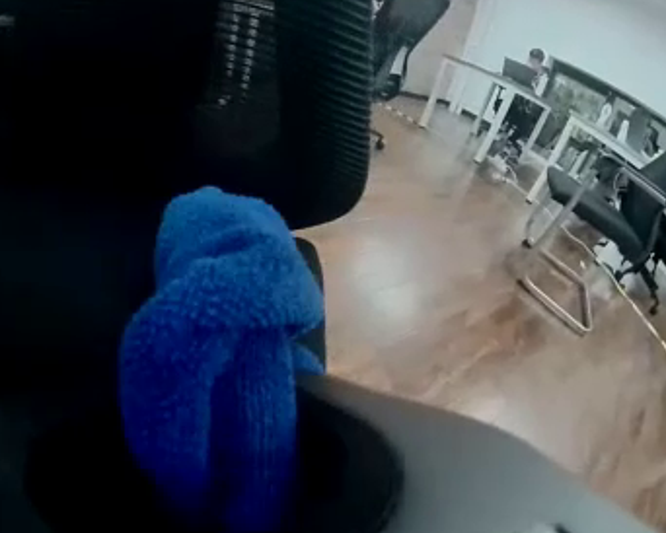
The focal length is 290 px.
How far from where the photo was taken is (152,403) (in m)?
0.06

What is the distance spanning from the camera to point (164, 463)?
0.205ft

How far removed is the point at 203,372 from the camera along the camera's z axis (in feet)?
0.21

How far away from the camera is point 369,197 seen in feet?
5.19

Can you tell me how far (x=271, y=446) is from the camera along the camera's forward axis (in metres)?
0.07

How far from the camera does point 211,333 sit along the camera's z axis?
0.06m

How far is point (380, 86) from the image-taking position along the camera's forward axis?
1.76 meters

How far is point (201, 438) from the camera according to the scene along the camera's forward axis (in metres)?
0.07
